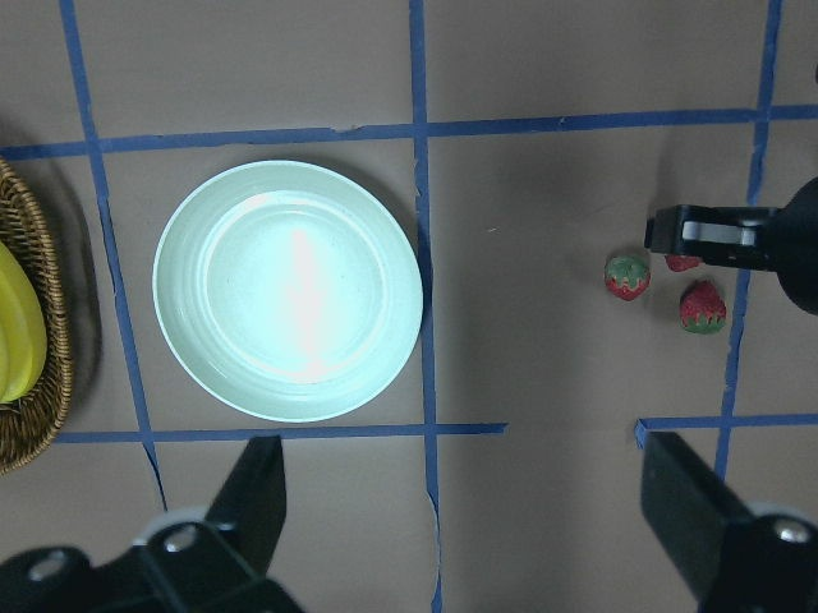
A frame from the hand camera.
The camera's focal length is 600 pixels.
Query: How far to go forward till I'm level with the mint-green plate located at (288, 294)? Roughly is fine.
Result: 30 cm
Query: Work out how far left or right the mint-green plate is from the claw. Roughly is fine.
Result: 12 cm left
